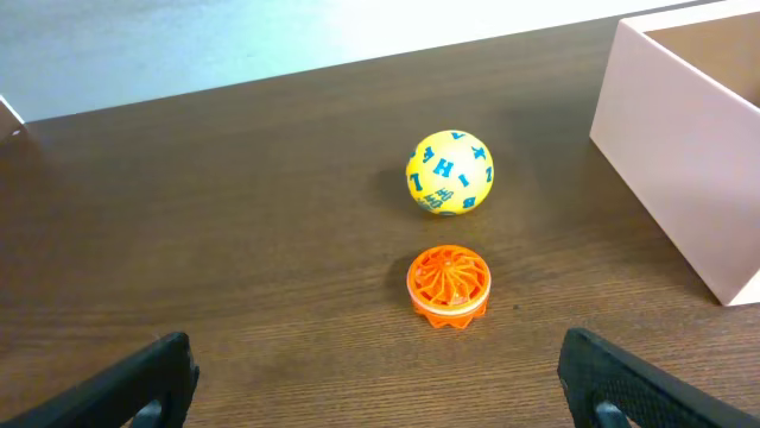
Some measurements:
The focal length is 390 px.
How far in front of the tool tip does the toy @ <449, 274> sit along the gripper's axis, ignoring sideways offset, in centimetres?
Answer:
13.2 centimetres
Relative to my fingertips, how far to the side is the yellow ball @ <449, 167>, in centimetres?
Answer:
4.7 centimetres right
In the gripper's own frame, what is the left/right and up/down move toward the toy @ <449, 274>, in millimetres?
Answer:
43 millimetres right, 68 millimetres down
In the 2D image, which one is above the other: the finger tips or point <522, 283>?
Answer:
point <522, 283>
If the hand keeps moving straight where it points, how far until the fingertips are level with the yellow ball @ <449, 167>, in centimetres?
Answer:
18.5 centimetres
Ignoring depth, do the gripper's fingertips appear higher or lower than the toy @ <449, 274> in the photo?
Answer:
lower
